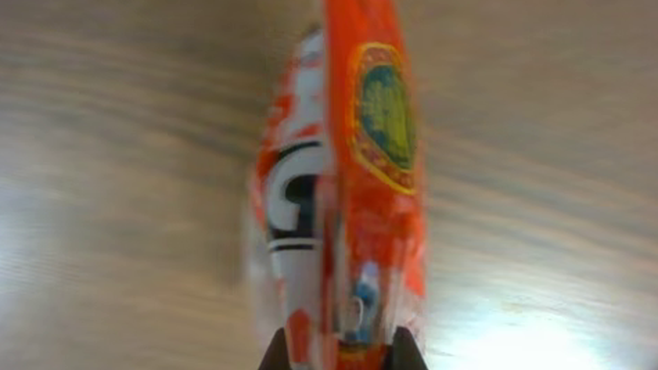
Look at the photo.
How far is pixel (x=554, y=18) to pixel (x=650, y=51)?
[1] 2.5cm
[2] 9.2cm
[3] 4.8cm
3

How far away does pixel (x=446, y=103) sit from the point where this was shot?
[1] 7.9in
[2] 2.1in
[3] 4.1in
1

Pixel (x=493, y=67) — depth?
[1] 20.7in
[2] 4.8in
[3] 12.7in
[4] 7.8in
4

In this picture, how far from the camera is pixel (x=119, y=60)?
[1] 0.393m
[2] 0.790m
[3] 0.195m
3

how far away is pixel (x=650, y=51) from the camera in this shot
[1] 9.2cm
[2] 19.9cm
2

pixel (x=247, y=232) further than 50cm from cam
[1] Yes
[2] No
2

